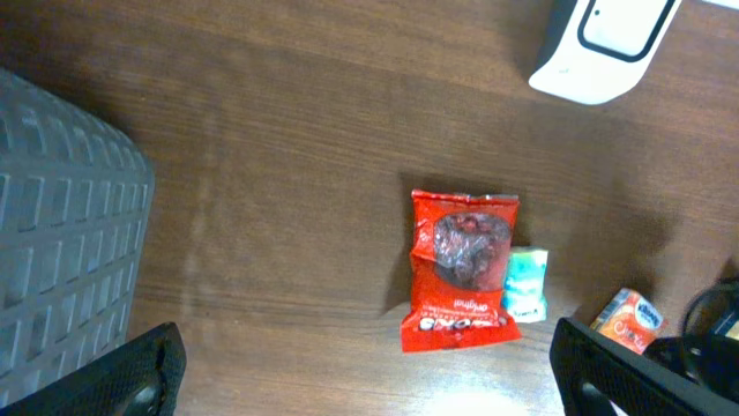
> Tell me the sideways distance I'd have to cover to line up with the bag located at <457, 318>.
3.3 inches to the right.
> To aim at the grey plastic basket located at <75, 169>, where should the TCP go, across and up or down?
6.5 inches to the left and 0.1 inches up.
> Along the approach direction, how far is the grey plastic basket located at <75, 169> past the fingertips?
Roughly 4.9 inches.
> How far ahead along the tool axis is the bag located at <457, 318> from the TCP?
Roughly 8.3 inches.
